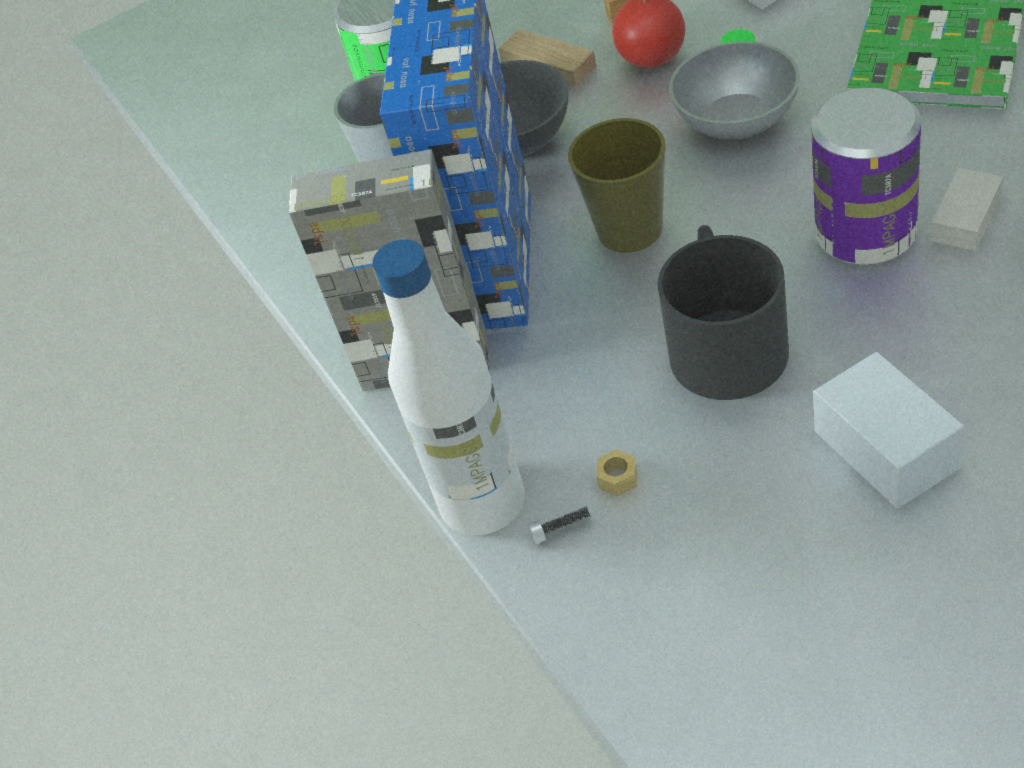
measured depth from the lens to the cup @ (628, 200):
104.1 cm
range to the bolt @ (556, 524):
92.4 cm
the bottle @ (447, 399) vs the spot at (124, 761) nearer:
the bottle @ (447, 399)
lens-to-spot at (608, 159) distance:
109.0 cm
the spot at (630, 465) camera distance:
94.0 cm
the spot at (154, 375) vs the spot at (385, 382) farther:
the spot at (154, 375)
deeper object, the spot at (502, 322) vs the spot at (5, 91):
the spot at (5, 91)
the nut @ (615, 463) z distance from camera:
95.2 cm
